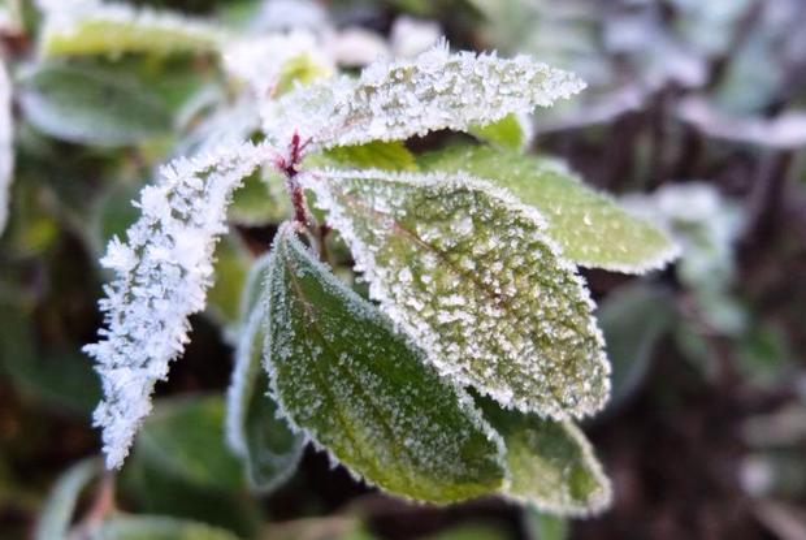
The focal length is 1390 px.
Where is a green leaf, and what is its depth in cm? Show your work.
Position in the image: (473, 285)
Opposite edges: (328, 171), (603, 400)
Apparent size = √((603 − 328)² + (400 − 171)²) = 358 px
Physical size ≈ 4.5 cm
Depth = focal length × physical size ÷ apparent size = 1390 × 4.5 ÷ 358 = 17.5 cm
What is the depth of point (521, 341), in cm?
17.4
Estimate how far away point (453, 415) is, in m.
0.179
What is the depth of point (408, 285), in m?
0.175
